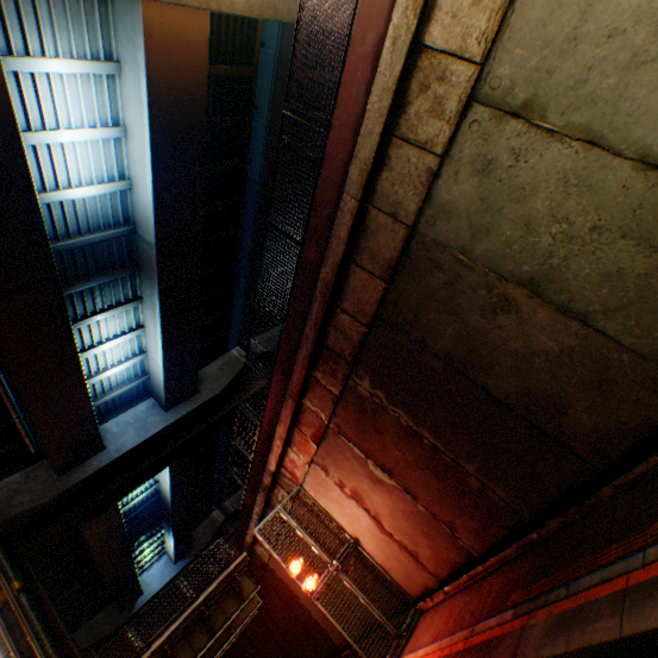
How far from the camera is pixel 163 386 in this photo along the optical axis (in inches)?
753

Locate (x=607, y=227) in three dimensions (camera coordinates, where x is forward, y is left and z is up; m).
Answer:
(5.02, -3.53, 1.29)

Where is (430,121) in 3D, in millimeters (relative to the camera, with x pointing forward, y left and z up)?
(5731, -1497, 3096)

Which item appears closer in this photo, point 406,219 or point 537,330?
point 537,330

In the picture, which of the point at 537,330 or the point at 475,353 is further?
the point at 475,353

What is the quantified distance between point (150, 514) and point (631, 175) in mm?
35764

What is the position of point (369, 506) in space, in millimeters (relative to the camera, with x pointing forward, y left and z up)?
(11004, -1125, -5053)

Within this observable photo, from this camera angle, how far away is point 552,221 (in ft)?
17.6

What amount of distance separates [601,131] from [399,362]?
492 cm

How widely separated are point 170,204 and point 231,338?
1589 cm

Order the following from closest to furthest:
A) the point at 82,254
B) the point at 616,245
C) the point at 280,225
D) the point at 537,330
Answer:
1. the point at 616,245
2. the point at 537,330
3. the point at 280,225
4. the point at 82,254

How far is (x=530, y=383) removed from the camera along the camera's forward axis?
6523 millimetres

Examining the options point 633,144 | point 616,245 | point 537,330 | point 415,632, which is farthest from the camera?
point 415,632

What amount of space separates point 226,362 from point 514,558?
19239 mm

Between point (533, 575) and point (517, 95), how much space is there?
7463 mm

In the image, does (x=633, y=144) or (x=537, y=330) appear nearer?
(x=633, y=144)

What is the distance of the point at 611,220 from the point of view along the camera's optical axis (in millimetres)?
4972

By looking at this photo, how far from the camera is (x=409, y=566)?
10.9 metres

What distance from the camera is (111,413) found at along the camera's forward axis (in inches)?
764

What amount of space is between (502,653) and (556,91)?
25.8ft

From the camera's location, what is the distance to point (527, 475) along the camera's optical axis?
7.29m

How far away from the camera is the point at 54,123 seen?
10.5 metres

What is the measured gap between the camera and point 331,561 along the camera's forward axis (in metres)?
11.5
